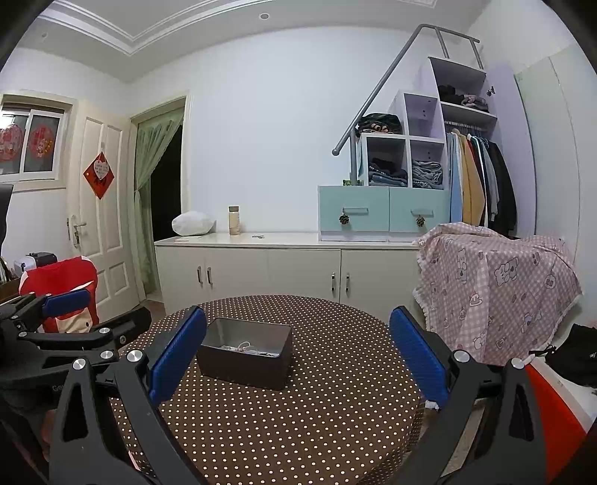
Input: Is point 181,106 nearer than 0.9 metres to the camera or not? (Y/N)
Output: N
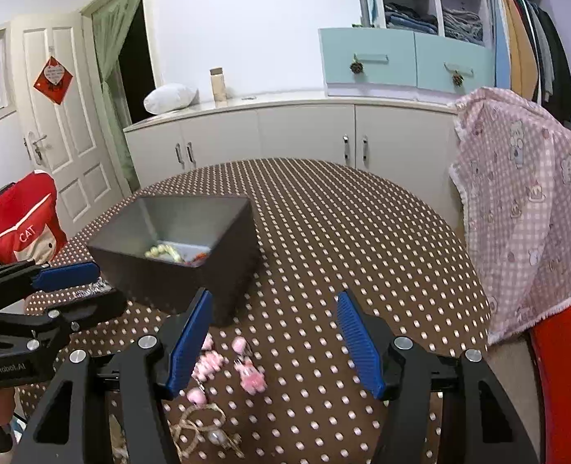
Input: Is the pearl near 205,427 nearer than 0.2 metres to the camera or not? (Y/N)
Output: Y
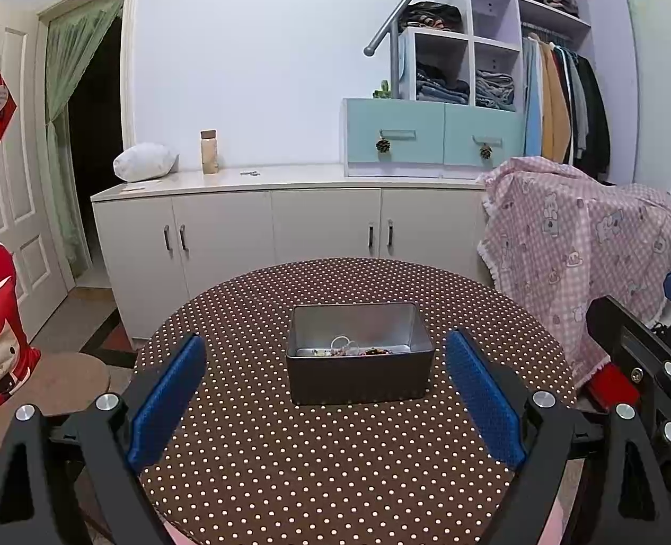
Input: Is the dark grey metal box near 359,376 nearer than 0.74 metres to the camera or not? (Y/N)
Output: Y
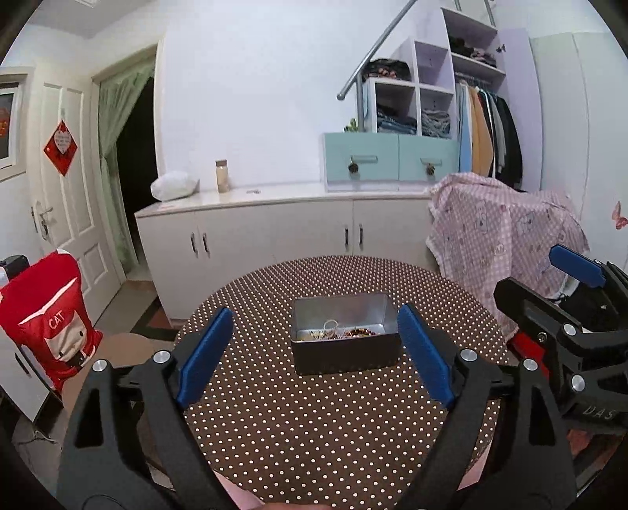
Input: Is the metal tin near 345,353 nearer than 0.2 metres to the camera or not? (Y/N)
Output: N
